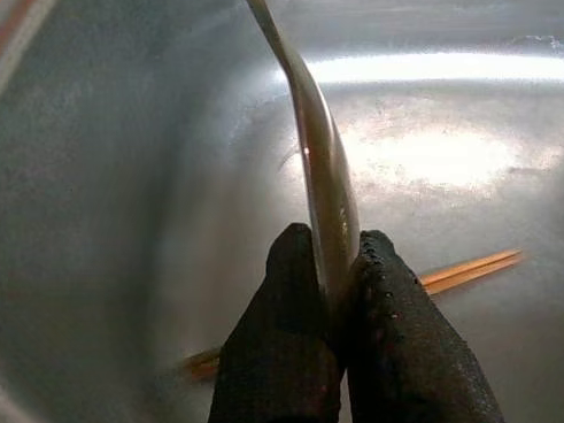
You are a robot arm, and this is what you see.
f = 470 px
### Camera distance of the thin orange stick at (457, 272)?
Approx. 0.322 meters.

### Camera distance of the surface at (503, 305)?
Approx. 0.308 meters.

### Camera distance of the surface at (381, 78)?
Approx. 0.404 meters.

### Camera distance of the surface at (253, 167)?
Approx. 0.382 meters.

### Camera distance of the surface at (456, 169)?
Approx. 0.368 meters.

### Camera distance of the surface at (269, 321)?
Approx. 0.067 meters.

